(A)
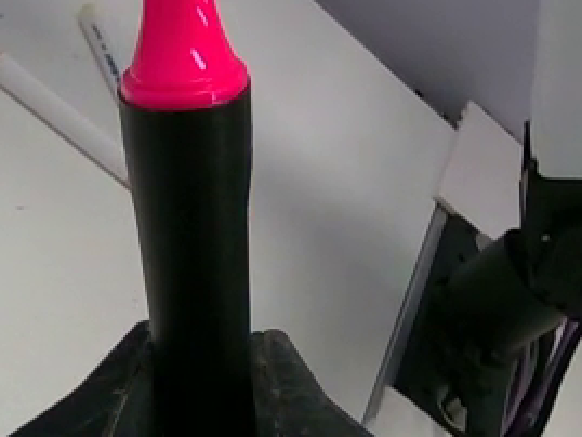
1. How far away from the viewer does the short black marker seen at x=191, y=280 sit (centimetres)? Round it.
11 centimeters
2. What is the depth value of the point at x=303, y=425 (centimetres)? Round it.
10 centimeters
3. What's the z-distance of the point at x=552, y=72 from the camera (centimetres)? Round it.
41 centimeters
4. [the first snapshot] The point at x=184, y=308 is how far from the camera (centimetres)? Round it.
11 centimeters
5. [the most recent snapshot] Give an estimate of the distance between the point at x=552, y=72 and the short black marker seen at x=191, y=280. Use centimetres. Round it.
34 centimeters
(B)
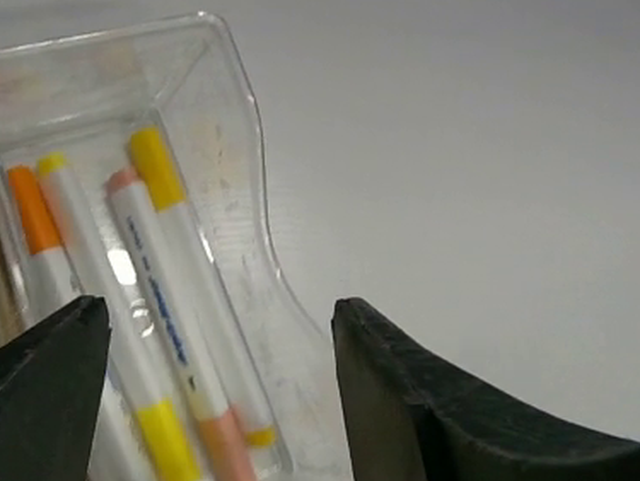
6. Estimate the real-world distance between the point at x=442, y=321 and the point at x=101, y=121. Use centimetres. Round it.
17 centimeters
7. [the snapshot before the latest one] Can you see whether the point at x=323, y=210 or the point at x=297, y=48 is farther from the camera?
The point at x=297, y=48
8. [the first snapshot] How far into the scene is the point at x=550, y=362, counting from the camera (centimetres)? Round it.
54 centimeters
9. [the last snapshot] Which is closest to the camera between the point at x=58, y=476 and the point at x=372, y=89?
The point at x=58, y=476
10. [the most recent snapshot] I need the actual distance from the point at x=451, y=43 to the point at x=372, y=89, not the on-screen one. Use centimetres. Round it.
6 centimeters
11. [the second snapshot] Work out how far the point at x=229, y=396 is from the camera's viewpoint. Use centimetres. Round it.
24 centimeters
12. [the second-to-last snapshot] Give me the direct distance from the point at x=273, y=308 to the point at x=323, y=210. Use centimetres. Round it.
11 centimeters
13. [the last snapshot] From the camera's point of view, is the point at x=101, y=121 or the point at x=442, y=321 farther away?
The point at x=442, y=321
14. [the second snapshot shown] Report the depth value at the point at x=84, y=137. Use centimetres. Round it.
24 centimeters
